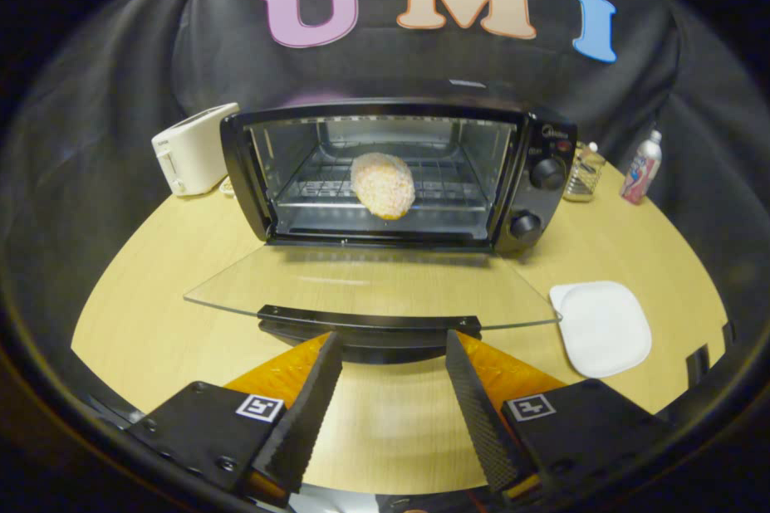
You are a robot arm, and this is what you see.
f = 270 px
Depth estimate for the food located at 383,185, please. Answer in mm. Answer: The food located at 383,185 is at a depth of 242 mm.
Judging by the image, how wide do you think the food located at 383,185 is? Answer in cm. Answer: Measured across, the food located at 383,185 comes to 6.0 cm.
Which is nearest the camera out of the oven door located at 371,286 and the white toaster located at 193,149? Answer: Weighing the oven door located at 371,286 against the white toaster located at 193,149 for camera distance, the nearer is the oven door.
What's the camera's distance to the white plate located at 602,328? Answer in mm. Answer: Relative to the camera, the white plate located at 602,328 sits at a depth of 222 mm.
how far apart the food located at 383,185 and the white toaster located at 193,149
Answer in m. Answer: A straight line from the food located at 383,185 to the white toaster located at 193,149 would be 0.400 m long.
